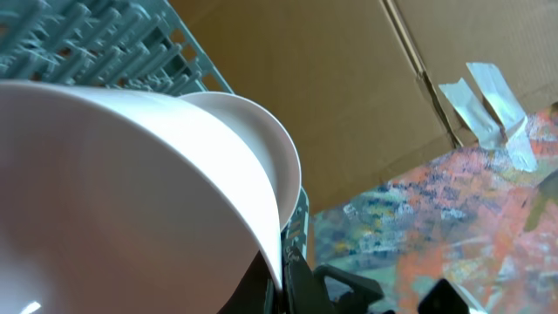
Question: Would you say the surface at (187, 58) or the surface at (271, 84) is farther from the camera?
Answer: The surface at (271, 84).

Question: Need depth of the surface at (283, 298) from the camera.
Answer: About 0.070 metres.

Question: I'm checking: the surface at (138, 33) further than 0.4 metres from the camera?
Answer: Yes.

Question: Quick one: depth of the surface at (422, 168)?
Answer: About 0.733 metres.

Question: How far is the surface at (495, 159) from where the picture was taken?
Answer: About 0.705 metres.

